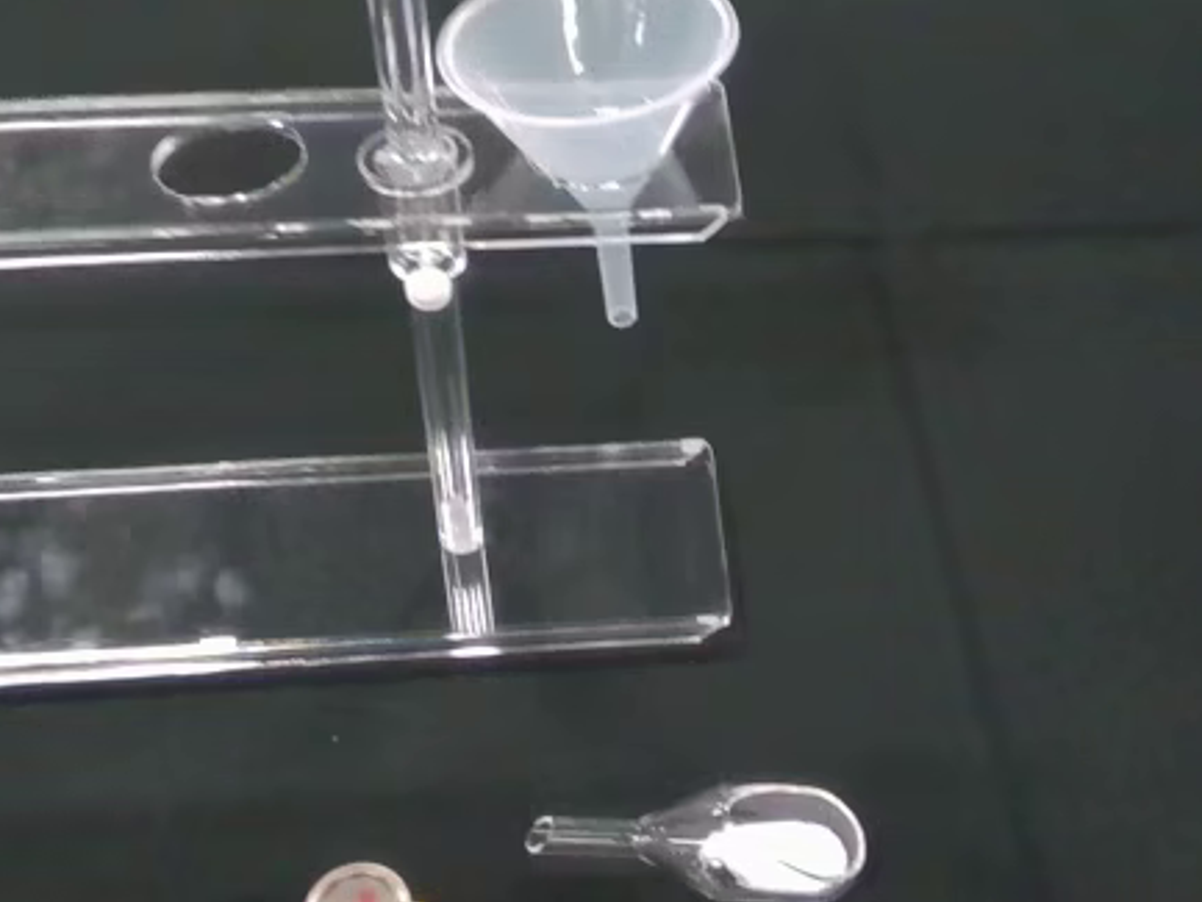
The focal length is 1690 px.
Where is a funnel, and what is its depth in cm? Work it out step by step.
Pixel: (587, 56)
Opposite edges: (539, 168), (737, 34)
Apparent size = √((737 − 539)² + (168 − 34)²) = 239 px
Physical size ≈ 6.9 cm
Depth = focal length × physical size ÷ apparent size = 1690 × 6.9 ÷ 239 = 48.8 cm
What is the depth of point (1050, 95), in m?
0.879
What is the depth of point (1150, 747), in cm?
57.3
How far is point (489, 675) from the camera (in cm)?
59.4
